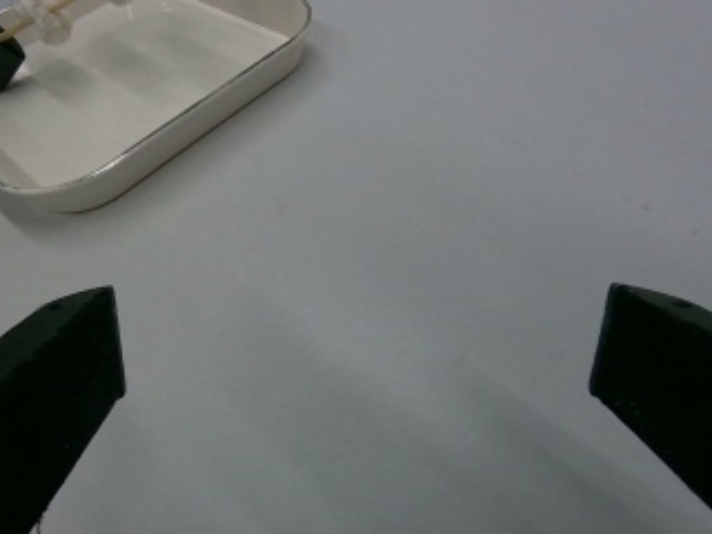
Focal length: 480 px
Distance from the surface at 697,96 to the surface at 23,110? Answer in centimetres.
27.9
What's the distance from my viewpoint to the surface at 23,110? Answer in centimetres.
20.4
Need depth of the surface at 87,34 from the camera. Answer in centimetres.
24.0
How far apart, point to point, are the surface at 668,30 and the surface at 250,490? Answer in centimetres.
24.9
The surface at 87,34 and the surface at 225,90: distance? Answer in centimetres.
12.3
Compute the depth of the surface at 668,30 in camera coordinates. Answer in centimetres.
22.2
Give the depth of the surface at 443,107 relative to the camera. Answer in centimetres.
19.6
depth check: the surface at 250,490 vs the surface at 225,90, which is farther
surface at 225,90
